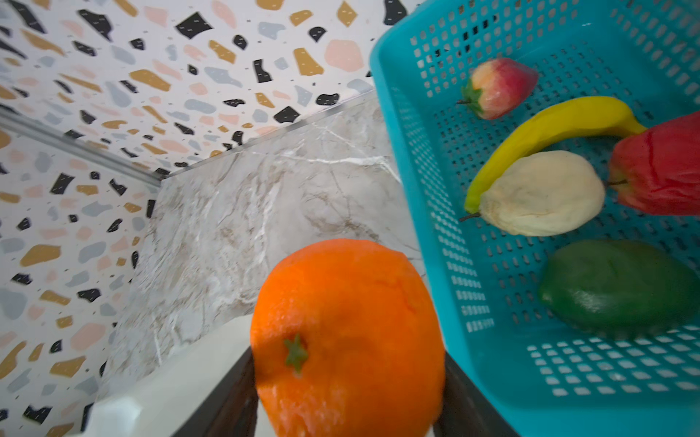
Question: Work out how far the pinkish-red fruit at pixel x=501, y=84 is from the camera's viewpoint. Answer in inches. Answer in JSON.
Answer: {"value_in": 10}

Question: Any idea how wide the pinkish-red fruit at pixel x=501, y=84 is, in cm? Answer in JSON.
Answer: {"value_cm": 6}

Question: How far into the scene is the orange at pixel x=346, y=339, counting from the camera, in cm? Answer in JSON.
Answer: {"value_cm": 7}

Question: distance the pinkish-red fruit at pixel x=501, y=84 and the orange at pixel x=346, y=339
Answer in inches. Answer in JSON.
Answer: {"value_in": 12}

